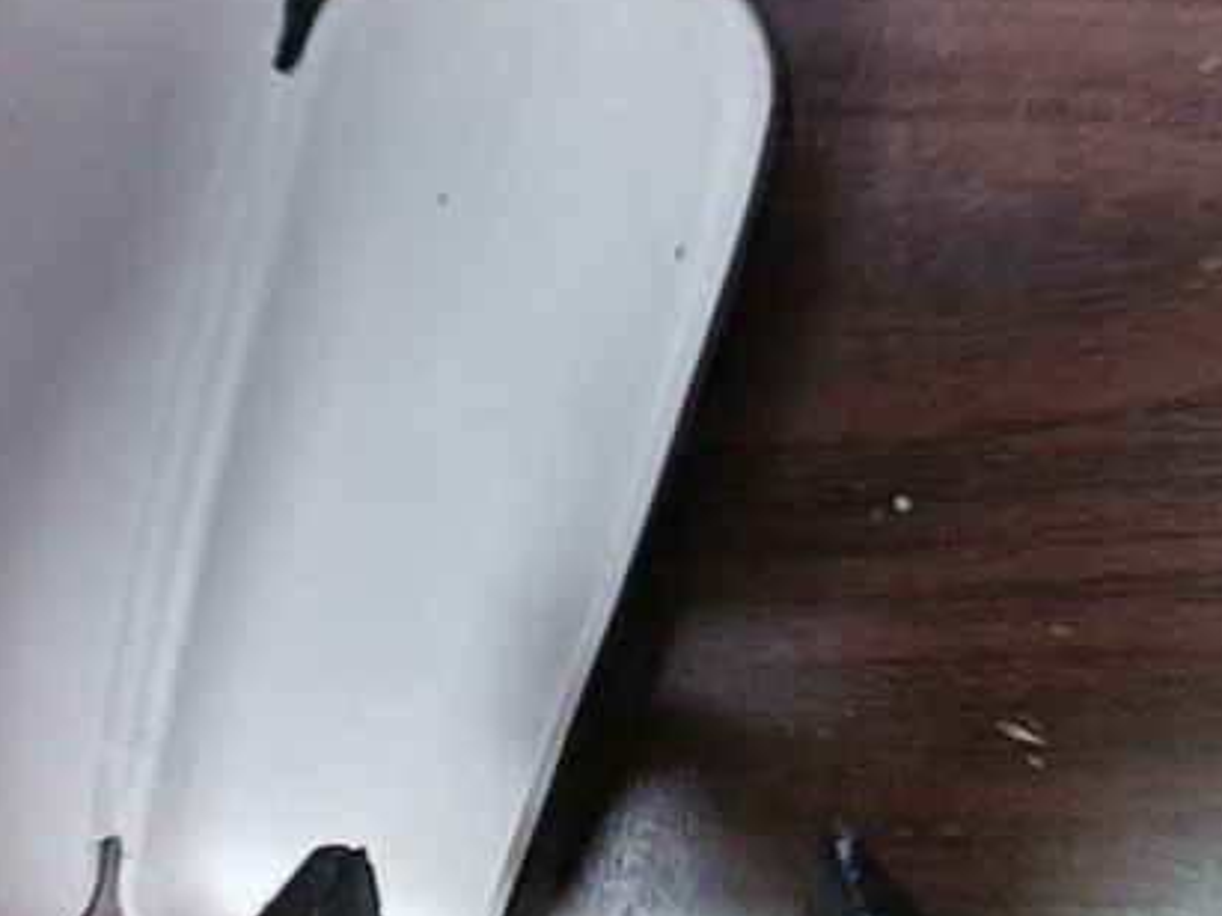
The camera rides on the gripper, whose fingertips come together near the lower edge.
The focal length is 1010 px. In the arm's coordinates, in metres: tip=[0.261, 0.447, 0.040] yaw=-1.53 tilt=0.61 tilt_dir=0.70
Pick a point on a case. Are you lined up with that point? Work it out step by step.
Case: pixel (209, 358)
Where the gripper would land, going straight down: (667, 808)
Gap right in the picture ≈ -0.049 m
Gap up in the picture ≈ 0.056 m
Picture right, in the arm's axes = (cos(yaw), sin(yaw)) = (cos(-1.53), sin(-1.53)) = (0.041, -0.999)
Picture up, in the arm's axes = (-sin(yaw), cos(yaw)) = (0.999, 0.041)
Move = gap right * picture right + gap up * picture up = -0.049 * (0.041, -0.999) + 0.056 * (0.999, 0.041) = (0.054, 0.051) m
New position = tip + move = (0.261, 0.447) + (0.054, 0.051) = (0.315, 0.498) m
Length of the move = sqrt(0.054^2 + 0.051^2) = 0.074 m
Lined up (within 0.02 m)? 0.074 >= 0.02, so no
